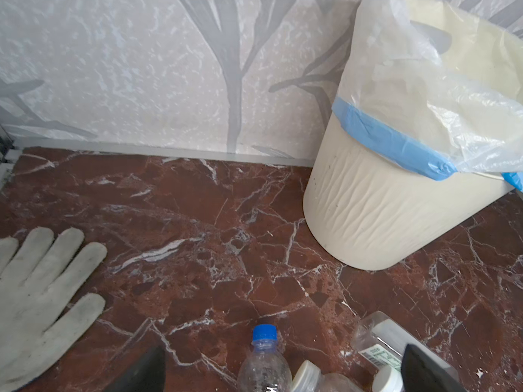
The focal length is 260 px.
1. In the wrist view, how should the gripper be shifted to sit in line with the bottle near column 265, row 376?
Left 1.7 centimetres / down 18.2 centimetres
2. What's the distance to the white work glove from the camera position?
27.6 centimetres
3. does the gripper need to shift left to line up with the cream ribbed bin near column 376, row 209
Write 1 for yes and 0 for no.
0
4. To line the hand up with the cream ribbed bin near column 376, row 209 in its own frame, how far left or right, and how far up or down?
Right 12.2 centimetres / down 5.1 centimetres
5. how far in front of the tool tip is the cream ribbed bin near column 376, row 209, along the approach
22.8 centimetres
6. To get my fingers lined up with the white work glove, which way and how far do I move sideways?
Left 30.1 centimetres
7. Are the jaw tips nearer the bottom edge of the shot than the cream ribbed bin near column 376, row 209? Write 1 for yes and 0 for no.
1
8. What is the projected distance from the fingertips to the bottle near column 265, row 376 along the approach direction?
11.3 centimetres
